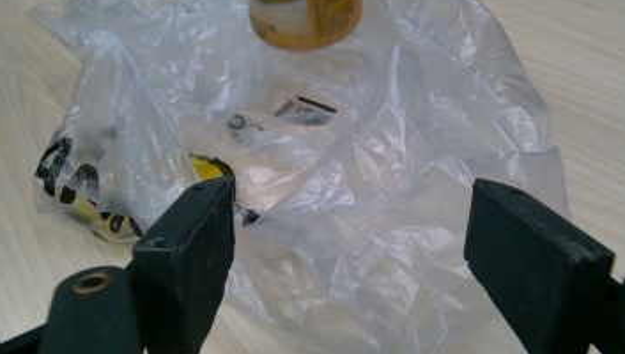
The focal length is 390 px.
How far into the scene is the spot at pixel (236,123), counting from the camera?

In this image, the depth of the spot at pixel (236,123) is roughly 25.1 cm.

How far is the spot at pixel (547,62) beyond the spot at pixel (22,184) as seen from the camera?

The spot at pixel (547,62) is more remote from the camera than the spot at pixel (22,184) by 5.6 cm.

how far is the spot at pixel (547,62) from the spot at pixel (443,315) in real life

Measured in 3D, the distance from the spot at pixel (443,315) to the spot at pixel (547,62) is 22.5 cm.

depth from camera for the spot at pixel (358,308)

The camera sees the spot at pixel (358,308) at a depth of 17.6 cm.

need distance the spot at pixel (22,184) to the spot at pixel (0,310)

A string stretched from the spot at pixel (22,184) to the spot at pixel (0,310) would measure 8.1 cm.

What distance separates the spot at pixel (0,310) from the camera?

The distance between the lens and the spot at pixel (0,310) is 18.3 cm.

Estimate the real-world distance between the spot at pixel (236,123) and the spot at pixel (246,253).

The real-world distance between the spot at pixel (236,123) and the spot at pixel (246,253) is approximately 9.8 cm.

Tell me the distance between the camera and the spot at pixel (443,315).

The camera depth at the spot at pixel (443,315) is 16.8 cm.

